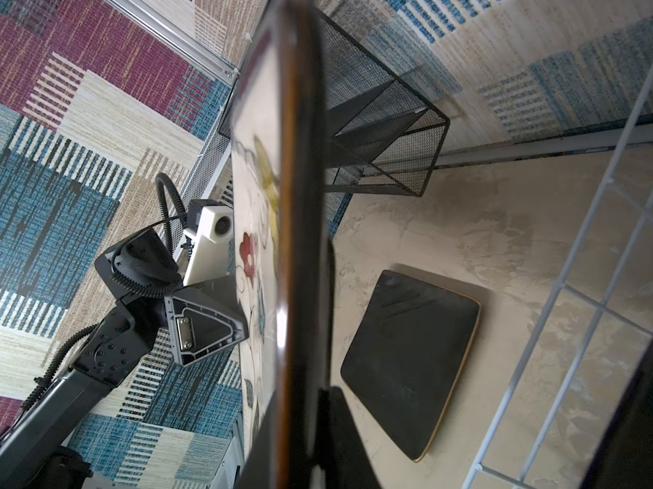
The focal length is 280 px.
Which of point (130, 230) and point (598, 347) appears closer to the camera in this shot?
point (598, 347)

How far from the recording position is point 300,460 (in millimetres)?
69

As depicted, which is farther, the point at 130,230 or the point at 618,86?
the point at 130,230

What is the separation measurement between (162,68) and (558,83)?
2.408ft

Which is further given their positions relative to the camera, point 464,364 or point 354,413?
point 354,413

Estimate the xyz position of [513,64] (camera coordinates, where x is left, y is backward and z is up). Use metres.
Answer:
(-0.225, -0.365, 0.205)

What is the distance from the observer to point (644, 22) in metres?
0.28

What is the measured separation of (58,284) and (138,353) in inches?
18.81

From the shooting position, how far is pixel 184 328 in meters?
0.25

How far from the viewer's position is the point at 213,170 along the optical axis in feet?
2.23

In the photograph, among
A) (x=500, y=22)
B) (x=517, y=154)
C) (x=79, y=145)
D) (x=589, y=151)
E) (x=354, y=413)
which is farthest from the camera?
(x=79, y=145)

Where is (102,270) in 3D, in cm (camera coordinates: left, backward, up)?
(25.5, -30.5, -2.7)

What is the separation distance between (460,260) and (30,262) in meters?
0.85

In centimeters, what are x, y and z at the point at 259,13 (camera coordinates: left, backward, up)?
(11.2, -45.9, 35.3)

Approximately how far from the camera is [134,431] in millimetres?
719

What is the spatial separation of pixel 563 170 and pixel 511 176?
6.2 cm

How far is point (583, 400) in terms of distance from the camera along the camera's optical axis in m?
0.28

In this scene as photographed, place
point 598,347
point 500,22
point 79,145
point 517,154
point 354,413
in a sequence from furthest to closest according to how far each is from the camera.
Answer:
1. point 79,145
2. point 354,413
3. point 517,154
4. point 500,22
5. point 598,347

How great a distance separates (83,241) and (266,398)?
2.324 ft

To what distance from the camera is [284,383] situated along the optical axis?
73mm

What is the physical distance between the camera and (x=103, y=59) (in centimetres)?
57.8

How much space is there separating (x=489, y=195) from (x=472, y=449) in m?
0.32

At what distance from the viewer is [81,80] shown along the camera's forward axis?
566 millimetres
